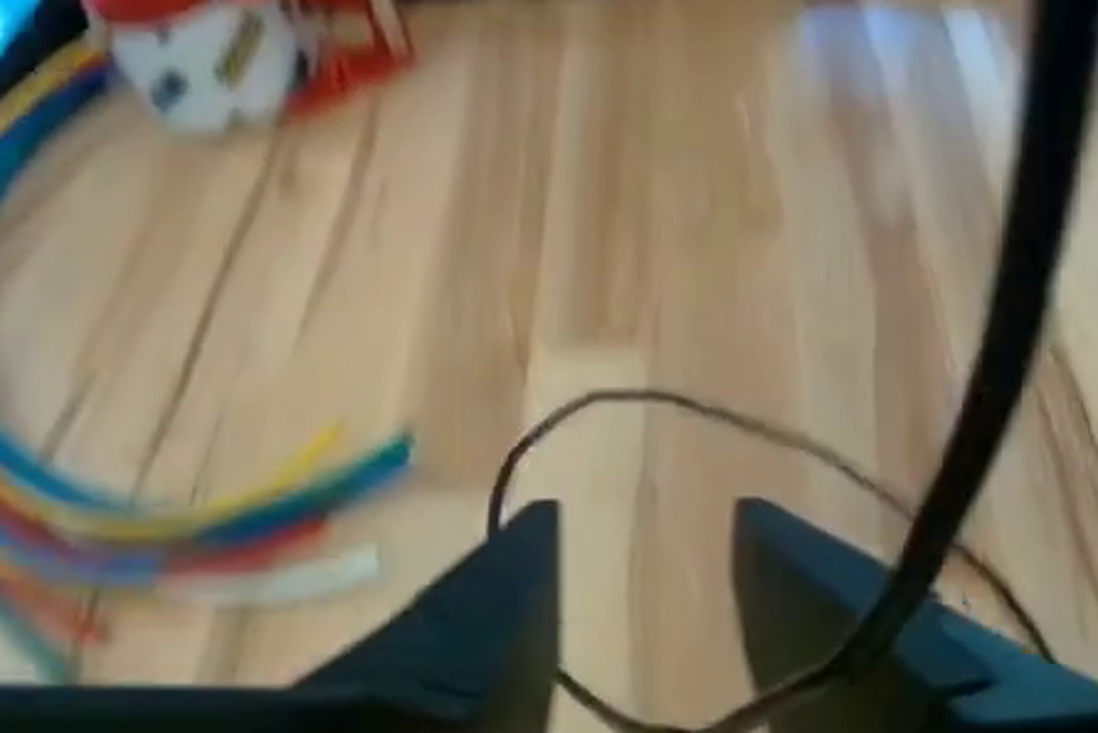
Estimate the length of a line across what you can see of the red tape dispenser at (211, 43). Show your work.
Actual span: about 12.8 cm
Opposite edges: (104, 43), (408, 43)
Span in the image = 408 - 104 = 304 px
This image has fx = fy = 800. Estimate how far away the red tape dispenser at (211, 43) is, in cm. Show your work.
Depth = focal length * actual span / span in the image = 800 * 12.8 / 304 = 33.7 cm
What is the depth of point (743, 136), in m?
0.313
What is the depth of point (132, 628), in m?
0.238
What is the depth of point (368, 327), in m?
0.290
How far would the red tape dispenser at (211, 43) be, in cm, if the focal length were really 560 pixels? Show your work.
Depth = focal length * actual span / span in the image = 560 * 12.8 / 304 = 23.6 cm
